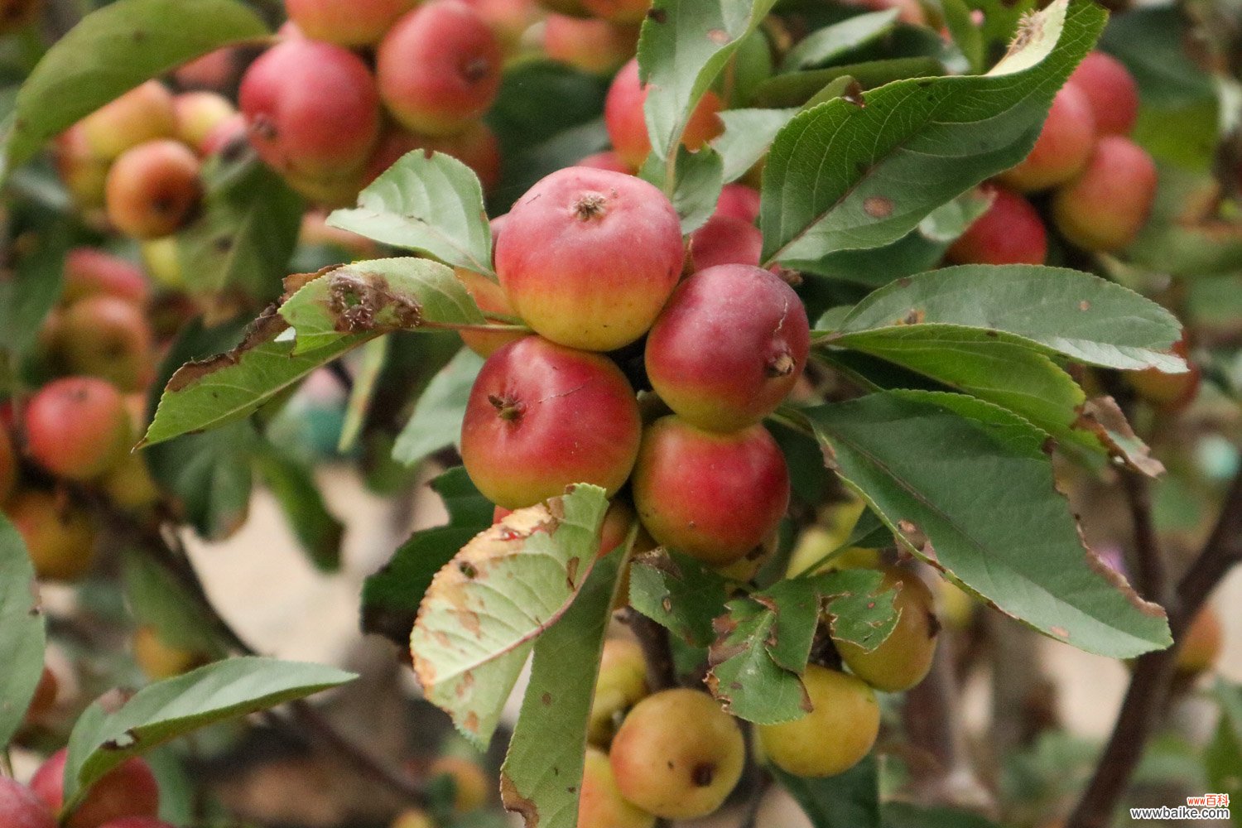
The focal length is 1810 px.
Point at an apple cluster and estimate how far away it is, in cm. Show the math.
Location: (1072, 176)
Edges: (1005, 263), (1137, 87)
Size in pixels = √((1137 - 1005)² + (263 - 87)²) = 220 px
Actual size ≈ 6.4 cm
Depth = focal length · actual size / size in pixels = 1810 · 6.4 / 220 = 52.7 cm
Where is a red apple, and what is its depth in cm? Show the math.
Location: (590, 256)
Edges: (508, 296), (675, 214)
Size in pixels = √((675 - 508)² + (296 - 214)²) = 186 px
Actual size ≈ 4.0 cm
Depth = focal length · actual size / size in pixels = 1810 · 4.0 / 186 = 38.9 cm
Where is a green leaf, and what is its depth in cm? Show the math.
Location: (985, 512)
Edges: (851, 401), (1152, 649)
Size in pixels = √((1152 - 851)² + (649 - 401)²) = 390 px
Actual size ≈ 8.6 cm
Depth = focal length · actual size / size in pixels = 1810 · 8.6 / 390 = 39.9 cm
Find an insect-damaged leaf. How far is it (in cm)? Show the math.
Location: (502, 604)
Edges: (437, 704), (584, 485)
Size in pixels = √((584 - 437)² + (704 - 485)²) = 264 px
Actual size ≈ 5.4 cm
Depth = focal length · actual size / size in pixels = 1810 · 5.4 / 264 = 37.0 cm
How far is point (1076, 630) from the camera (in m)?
0.384
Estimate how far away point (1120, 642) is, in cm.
38.1
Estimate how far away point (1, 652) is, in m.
0.465
